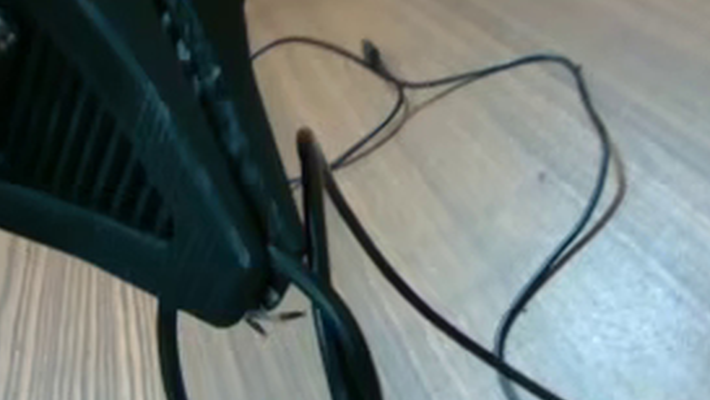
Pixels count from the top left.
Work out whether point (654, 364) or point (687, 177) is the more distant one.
point (687, 177)
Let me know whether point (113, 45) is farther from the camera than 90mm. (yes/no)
yes
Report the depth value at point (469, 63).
520mm
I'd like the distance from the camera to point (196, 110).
124mm
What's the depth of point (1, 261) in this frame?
608mm
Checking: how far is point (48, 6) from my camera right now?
127mm
